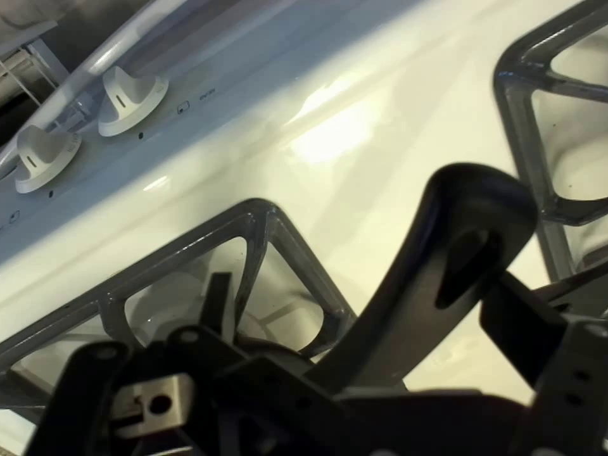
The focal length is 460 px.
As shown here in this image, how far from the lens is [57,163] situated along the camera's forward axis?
29.8 cm

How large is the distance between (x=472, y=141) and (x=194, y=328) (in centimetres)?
22.7

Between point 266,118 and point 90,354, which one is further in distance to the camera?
point 266,118

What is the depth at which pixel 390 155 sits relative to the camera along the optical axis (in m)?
0.282

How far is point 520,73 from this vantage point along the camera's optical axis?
0.850ft

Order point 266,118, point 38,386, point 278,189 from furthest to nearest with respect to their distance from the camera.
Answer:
point 38,386 > point 278,189 > point 266,118

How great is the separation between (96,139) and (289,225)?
15.2 cm

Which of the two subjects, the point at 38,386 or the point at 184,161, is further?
the point at 38,386

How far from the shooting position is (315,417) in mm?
81

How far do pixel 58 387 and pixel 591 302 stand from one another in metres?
0.265

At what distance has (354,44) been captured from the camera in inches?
9.62

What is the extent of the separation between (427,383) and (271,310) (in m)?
0.155

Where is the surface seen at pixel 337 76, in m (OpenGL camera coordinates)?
(0.018, 0.080, -0.249)

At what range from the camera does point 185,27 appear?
0.362 m

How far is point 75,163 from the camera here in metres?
0.311

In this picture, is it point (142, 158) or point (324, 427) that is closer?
point (324, 427)

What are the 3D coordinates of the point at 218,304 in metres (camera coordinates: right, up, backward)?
(-0.024, -0.022, -0.130)

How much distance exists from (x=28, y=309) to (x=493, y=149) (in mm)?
315

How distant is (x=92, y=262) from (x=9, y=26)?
1.008m

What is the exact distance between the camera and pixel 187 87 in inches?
11.94

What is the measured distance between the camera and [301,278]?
1.062 feet

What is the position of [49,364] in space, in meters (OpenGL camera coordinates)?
(-0.203, -0.109, -0.356)

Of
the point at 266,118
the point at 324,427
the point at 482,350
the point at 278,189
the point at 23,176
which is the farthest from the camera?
the point at 482,350
